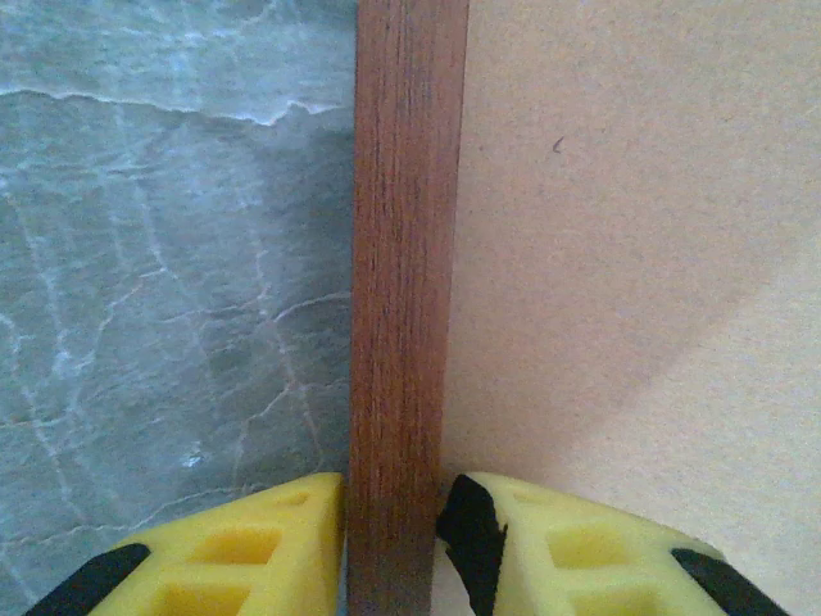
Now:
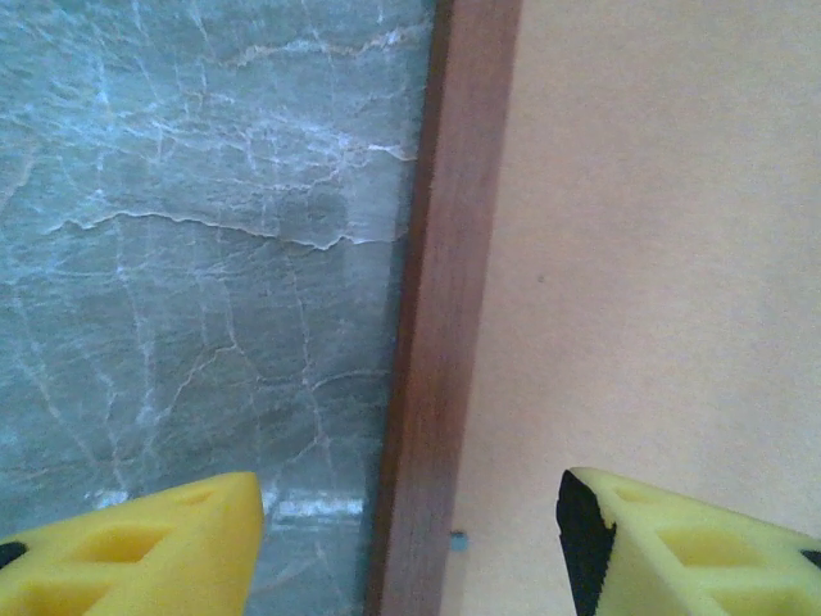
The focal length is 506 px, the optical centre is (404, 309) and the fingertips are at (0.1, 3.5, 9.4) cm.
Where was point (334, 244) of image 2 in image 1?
[281, 116]
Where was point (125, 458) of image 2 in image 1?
[47, 419]
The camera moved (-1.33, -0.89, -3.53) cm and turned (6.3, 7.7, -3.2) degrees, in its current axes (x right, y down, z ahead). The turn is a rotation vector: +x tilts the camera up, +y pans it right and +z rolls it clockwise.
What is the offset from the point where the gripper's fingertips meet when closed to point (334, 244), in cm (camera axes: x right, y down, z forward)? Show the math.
In image 1: (281, 116)
Lens distortion: small
Corrected for the turn = (281, 116) rotated by (-6.3, -7.7, 3.2) degrees = (222, 163)
Shift in x = 222 - 334 = -112 px
Pixels from centre = 222 - 404 = -182 px
Depth = (focal length · move right - pixels from centre · move ahead) / shift = (506 · (-1.33) - (-182) · (-3.53)) / (-112) = (-672.98 - 642.46) / (-112) = -1315.44 / (-112) = 11.7 cm
Right of the camera = (x - centre x) · depth / focal length = (334 - 404) · 11.7 / 506 = -1.6 cm
Down from the camera = (y - centre y) · depth / focal length = (244 - 309) · 11.7 / 506 = -1.5 cm
Offset = (right, down, depth) - fingertips = (-1.6, -1.5, 11.7) - (0.1, 3.5, 9.4) = (-1.7, -5.0, 2.3) cm
Between the fingers? no
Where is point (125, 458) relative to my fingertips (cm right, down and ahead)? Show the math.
In image 1: (47, 419)
Lens distortion: small
Corrected for the turn = (47, 419) rotated by (-6.3, -7.7, 3.2) degrees = (-89, 470)
Shift in x = -89 - 125 = -214 px
Pixels from centre = -89 - 404 = -493 px
Depth = (focal length · move right - pixels from centre · move ahead) / shift = (506 · (-1.33) - (-493) · (-3.53)) / (-214) = (-672.98 - 1740.29) / (-214) = -2413.27 / (-214) = 11.3 cm
Right of the camera = (x - centre x) · depth / focal length = (125 - 404) · 11.3 / 506 = -6.2 cm
Down from the camera = (y - centre y) · depth / focal length = (458 - 309) · 11.3 / 506 = 3.3 cm
Offset = (right, down, depth) - fingertips = (-6.2, 3.3, 11.3) - (0.1, 3.5, 9.4) = (-6.3, -0.2, 1.9) cm
Between the fingers? no
